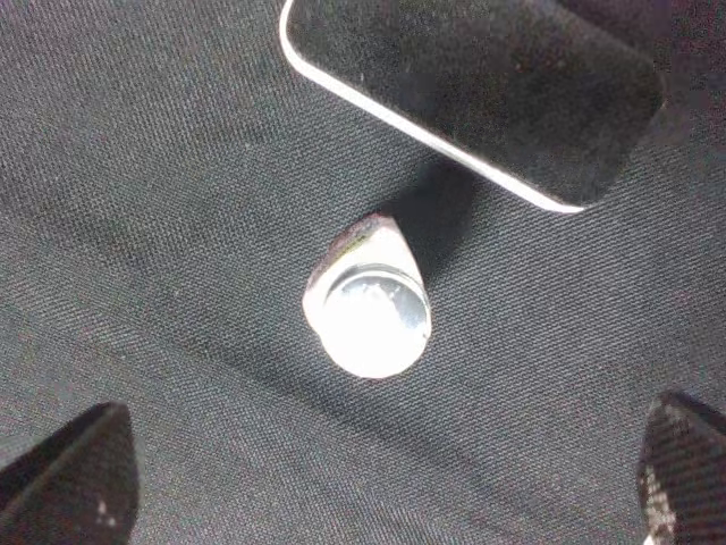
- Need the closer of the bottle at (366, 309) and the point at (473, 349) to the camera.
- the bottle at (366, 309)
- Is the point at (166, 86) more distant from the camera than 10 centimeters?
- yes
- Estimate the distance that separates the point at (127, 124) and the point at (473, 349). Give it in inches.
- about 6.3 inches
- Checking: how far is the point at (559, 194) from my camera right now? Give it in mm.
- about 240 millimeters
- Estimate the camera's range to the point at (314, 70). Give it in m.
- about 0.235 meters
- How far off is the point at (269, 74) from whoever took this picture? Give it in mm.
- about 253 millimeters
